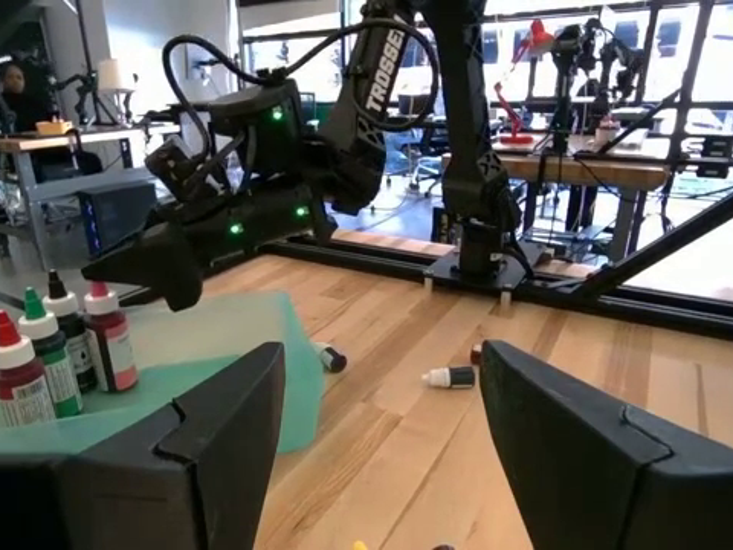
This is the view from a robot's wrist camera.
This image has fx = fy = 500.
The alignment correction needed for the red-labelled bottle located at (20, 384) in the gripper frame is 0.245m to the left and 0.139m down.
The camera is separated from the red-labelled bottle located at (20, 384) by 0.359m.
